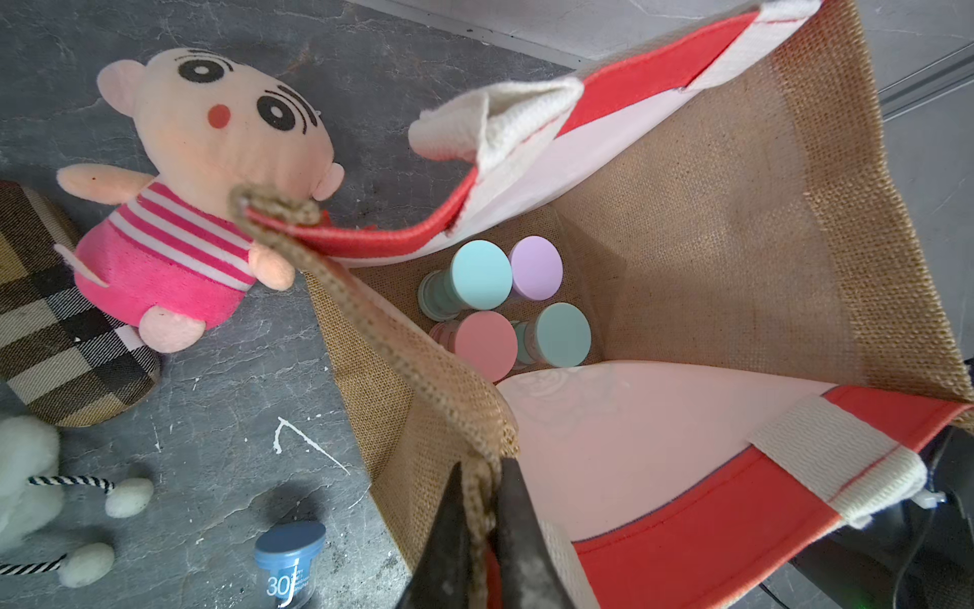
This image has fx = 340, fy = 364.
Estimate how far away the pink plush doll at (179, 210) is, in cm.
20.3
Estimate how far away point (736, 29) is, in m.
0.12
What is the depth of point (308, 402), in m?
0.27
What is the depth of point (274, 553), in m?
0.22
